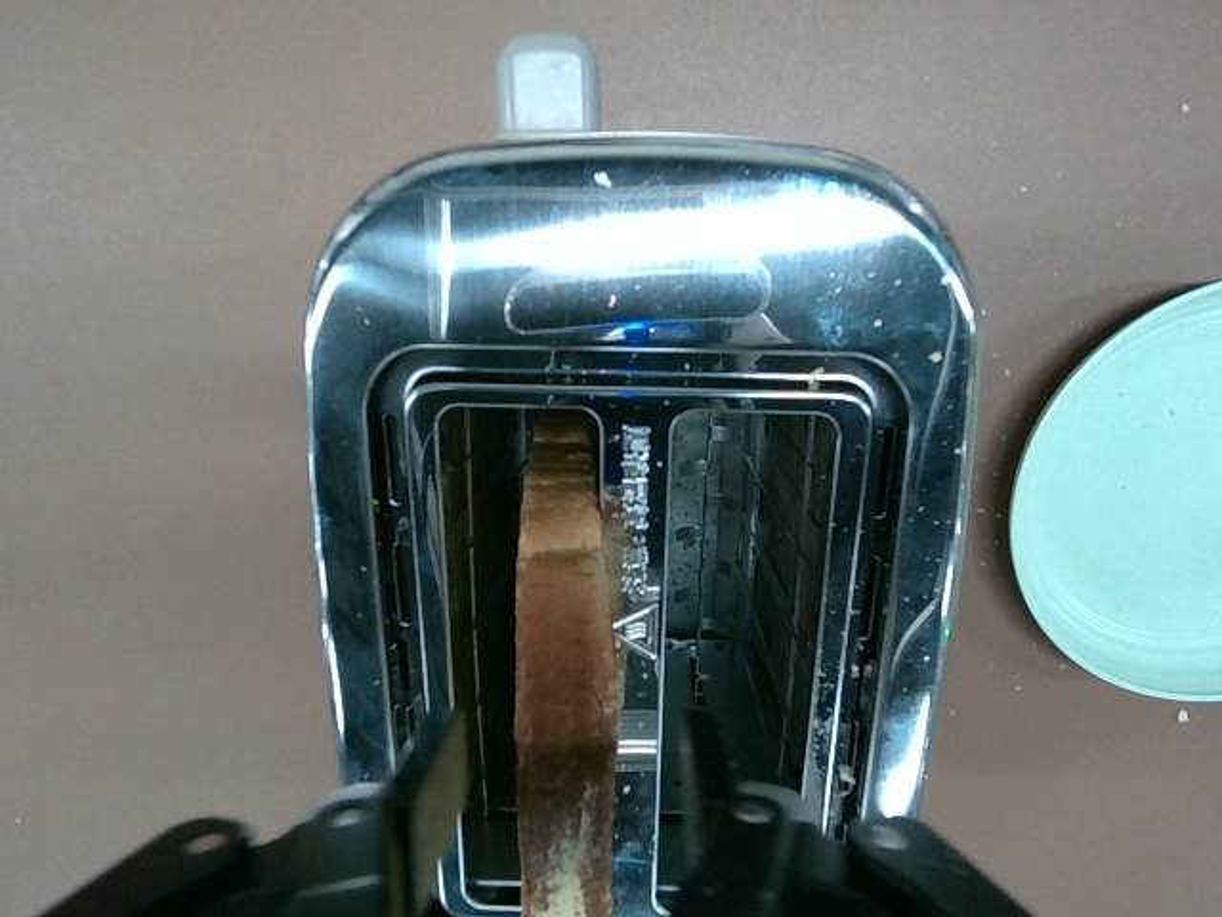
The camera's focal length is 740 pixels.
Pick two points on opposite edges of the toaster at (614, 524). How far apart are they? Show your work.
Real size ≈ 14.9 cm
Edge pixels: (316, 524), (963, 524)
Size in the image = 963 - 316 = 647 px
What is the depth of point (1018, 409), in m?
0.340
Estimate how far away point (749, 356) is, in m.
0.155
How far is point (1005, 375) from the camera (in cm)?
33.6
